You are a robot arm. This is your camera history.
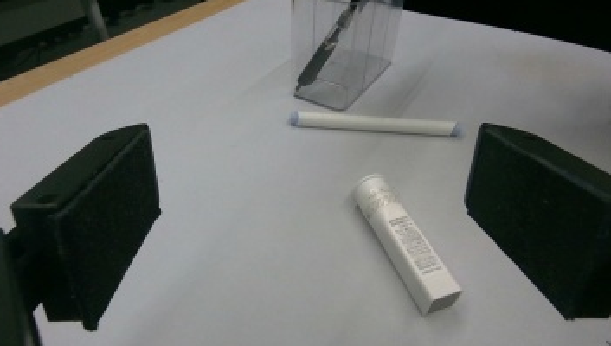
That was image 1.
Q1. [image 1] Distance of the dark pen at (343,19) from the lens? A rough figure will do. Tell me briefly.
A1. Approximately 300 mm.

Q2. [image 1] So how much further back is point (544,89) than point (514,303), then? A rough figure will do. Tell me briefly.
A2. Looks like 173 mm.

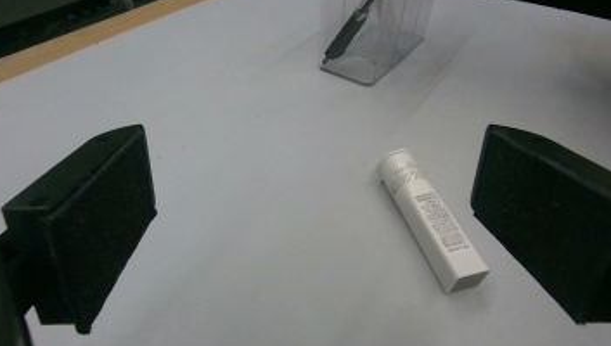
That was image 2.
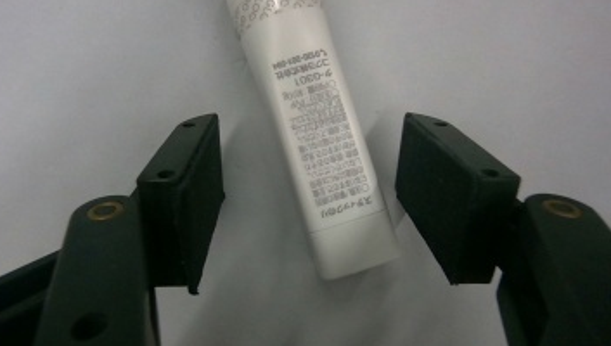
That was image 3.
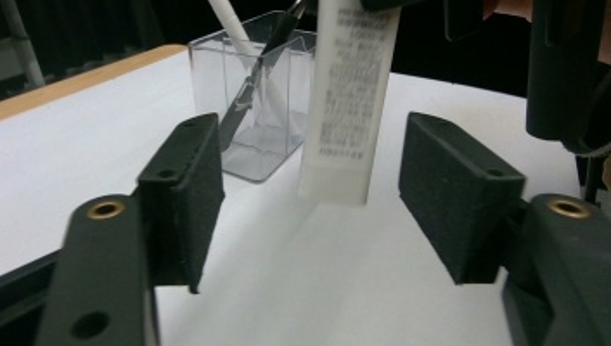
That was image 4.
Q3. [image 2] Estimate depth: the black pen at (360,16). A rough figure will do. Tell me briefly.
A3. Around 308 mm.

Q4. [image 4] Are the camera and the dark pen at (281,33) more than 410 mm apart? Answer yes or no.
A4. no

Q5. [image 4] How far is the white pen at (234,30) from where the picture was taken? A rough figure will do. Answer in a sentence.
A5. The white pen at (234,30) sits about 283 mm away.

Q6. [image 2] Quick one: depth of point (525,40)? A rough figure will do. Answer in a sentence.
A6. It's about 413 mm away.

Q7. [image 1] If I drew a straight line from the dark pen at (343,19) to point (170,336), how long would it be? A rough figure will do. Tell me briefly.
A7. Straight line: 255 mm.

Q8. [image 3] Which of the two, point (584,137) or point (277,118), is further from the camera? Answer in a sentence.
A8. It's point (584,137).

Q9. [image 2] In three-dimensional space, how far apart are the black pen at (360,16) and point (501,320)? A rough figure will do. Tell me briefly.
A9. ~239 mm

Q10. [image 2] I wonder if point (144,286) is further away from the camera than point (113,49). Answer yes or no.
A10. no

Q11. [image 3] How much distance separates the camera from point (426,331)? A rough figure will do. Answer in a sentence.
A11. Point (426,331) sits about 106 mm away.

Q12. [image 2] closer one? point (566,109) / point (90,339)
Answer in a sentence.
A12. The closer one is point (90,339).

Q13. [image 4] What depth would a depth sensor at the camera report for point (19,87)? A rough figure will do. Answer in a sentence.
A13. It's about 1642 mm away.

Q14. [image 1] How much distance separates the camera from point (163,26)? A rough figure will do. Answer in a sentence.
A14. It's about 557 mm away.

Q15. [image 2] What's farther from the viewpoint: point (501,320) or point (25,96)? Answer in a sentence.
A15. Point (25,96) is farther.

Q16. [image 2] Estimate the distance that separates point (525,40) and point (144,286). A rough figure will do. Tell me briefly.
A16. About 439 mm.

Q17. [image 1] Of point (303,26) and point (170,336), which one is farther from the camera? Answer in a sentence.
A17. I'd go with point (303,26).

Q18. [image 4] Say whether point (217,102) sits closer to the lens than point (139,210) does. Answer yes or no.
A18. no

